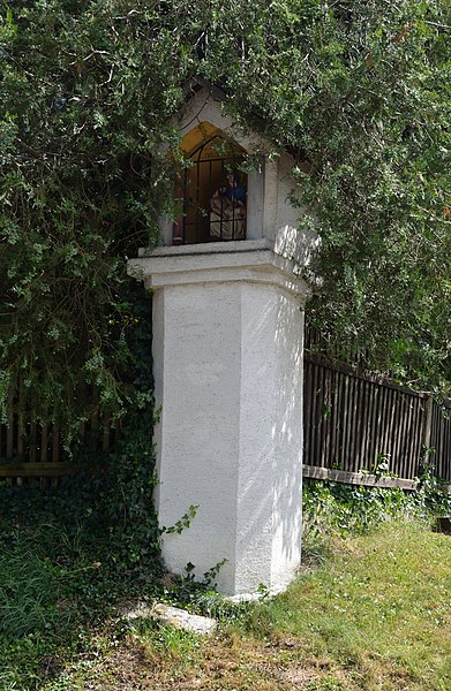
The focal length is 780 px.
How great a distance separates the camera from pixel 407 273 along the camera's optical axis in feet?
21.4

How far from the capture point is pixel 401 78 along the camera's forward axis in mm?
5961

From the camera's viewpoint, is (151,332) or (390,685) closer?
(390,685)

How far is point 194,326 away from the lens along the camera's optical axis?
257 inches

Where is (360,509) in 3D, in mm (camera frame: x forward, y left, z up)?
(8656, -1506, -1834)

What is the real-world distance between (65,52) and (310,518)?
4806 mm

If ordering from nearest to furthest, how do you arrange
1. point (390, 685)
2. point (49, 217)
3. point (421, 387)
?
point (390, 685) → point (49, 217) → point (421, 387)

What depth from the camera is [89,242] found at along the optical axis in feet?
20.6

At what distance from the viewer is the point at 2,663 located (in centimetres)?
518

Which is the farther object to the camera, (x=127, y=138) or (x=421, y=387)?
(x=421, y=387)

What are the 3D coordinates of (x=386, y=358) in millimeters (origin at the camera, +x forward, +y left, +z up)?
(7508, -1563, -128)

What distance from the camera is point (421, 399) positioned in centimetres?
1070

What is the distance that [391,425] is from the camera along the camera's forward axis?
9820 mm

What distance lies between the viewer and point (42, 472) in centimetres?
718

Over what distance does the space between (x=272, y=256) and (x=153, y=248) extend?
1.04m

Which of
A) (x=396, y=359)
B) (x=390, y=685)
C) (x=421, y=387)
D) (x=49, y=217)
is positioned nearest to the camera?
(x=390, y=685)

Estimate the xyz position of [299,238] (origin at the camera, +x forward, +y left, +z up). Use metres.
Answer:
(6.88, -0.66, 0.95)

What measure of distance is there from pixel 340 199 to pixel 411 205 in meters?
0.63

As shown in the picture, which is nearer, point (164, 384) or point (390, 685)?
point (390, 685)

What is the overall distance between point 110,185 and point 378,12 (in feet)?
8.62

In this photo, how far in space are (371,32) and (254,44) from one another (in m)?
1.02

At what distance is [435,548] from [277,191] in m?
4.14

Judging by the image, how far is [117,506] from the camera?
659 cm
